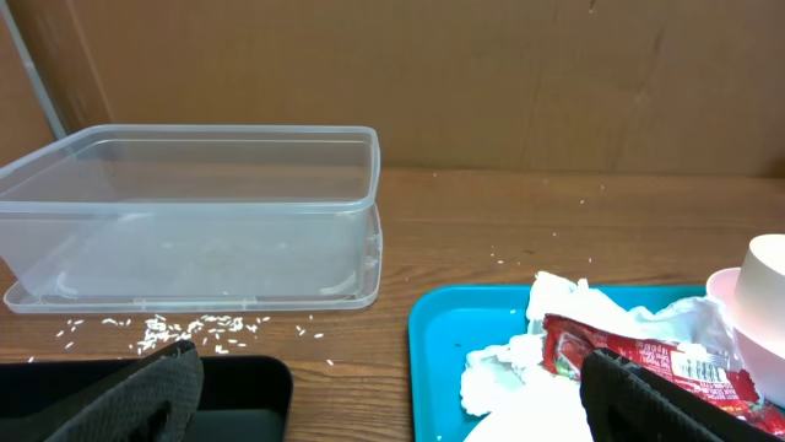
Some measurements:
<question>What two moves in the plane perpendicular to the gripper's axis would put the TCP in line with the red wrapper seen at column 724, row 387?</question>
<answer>right 21.7cm, down 13.9cm</answer>
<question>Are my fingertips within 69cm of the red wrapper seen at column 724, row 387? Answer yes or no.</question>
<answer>yes</answer>
